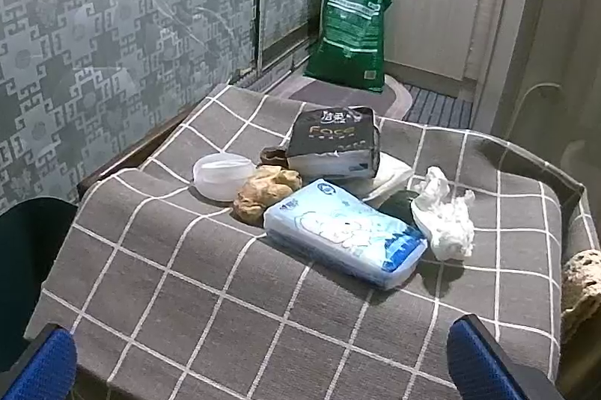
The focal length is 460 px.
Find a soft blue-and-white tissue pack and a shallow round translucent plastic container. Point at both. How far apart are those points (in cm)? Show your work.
Soft blue-and-white tissue pack: pixel (343, 231), depth: about 21.8 cm
Shallow round translucent plastic container: pixel (221, 175), depth: about 27.7 cm
Gap across the image: about 6.9 cm
Depth gap = 27.7 - 21.8 = 5.9 cm
Total distance = sqrt(gap across the image^2 + depth gap^2) = sqrt(6.9^2 + 5.9^2) = 9.1 cm
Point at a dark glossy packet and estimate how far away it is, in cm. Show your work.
Location: (333, 137)
Edges: (287, 146), (379, 140)
Size in pixels = sqrt((379 - 287)^2 + (146 - 140)^2) = 92 px
Actual size: about 5.8 cm
Distance = focal length * actual size / size in pixels = 460 * 5.8 / 92 = 29.0 cm
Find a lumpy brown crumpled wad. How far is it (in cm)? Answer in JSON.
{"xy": [266, 191], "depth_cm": 26.2}
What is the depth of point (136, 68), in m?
0.799
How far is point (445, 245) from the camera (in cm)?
21.7
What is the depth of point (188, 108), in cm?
100.8
